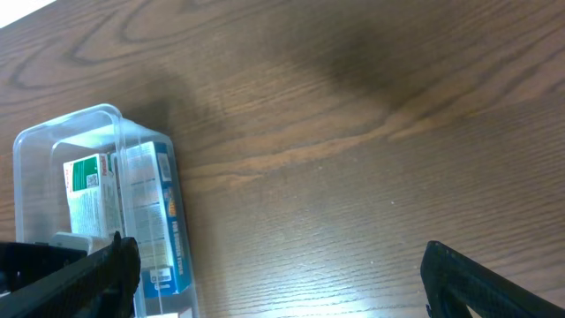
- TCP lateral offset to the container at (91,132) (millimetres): left 182
